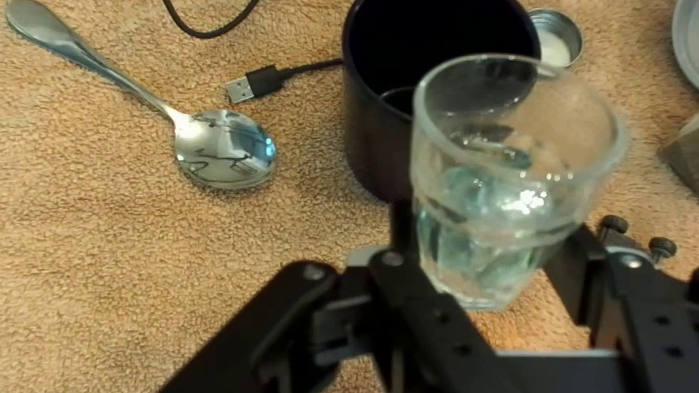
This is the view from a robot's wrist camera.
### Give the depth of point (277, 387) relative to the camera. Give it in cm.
9.6 centimetres

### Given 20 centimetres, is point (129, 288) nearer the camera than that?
no

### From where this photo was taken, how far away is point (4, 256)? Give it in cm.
27.3 centimetres

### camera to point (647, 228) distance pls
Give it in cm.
28.1 centimetres

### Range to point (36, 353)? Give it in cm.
25.8 centimetres

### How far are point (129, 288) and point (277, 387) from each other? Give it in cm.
19.7 centimetres

